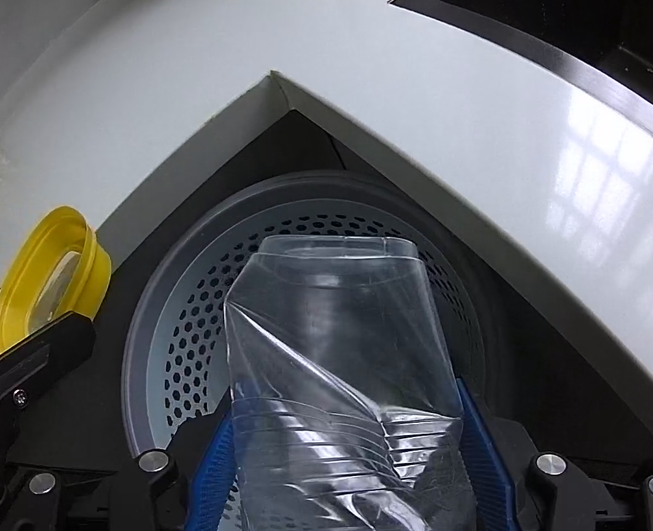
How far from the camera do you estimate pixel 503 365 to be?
0.18m

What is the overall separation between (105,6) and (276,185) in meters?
0.62

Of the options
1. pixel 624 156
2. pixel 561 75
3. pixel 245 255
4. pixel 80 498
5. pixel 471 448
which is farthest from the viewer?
pixel 245 255

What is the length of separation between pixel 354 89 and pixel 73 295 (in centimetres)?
16.7

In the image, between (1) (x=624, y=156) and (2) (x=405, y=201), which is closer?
(1) (x=624, y=156)

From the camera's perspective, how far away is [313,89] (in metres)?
0.21

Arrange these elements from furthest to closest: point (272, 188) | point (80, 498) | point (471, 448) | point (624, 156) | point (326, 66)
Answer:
point (272, 188) → point (326, 66) → point (624, 156) → point (471, 448) → point (80, 498)

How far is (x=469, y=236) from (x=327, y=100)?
0.341ft

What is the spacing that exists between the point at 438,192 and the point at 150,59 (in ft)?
1.07

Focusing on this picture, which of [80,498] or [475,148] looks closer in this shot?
[80,498]

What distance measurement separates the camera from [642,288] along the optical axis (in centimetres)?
11.0

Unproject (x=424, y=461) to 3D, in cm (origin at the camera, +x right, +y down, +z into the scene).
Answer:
(2.4, 4.8, 8.7)

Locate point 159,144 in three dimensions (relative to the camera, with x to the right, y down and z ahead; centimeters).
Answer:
(-11.2, -8.2, 24.3)

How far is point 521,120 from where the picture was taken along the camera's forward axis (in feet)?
0.51

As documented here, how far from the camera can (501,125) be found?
0.16 metres

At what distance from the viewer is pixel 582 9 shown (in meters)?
0.30

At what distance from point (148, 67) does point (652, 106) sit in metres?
0.39

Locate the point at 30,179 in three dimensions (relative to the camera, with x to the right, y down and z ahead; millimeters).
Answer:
(-316, -97, 331)

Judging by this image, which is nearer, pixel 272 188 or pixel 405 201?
pixel 405 201

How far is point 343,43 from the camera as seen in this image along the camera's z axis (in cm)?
22.4

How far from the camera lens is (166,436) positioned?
266 millimetres

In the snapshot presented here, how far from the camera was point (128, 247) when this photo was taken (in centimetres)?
25.8

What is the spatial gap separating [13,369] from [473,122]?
202 mm
